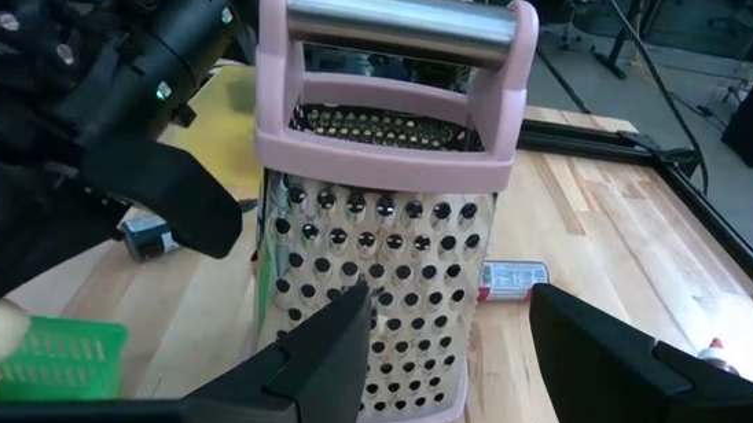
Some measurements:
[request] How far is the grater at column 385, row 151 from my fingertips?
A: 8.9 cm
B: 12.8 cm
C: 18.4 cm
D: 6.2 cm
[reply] A
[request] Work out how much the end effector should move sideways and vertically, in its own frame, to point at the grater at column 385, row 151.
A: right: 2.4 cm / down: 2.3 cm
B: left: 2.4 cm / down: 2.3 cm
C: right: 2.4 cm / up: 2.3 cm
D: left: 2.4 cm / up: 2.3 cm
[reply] D
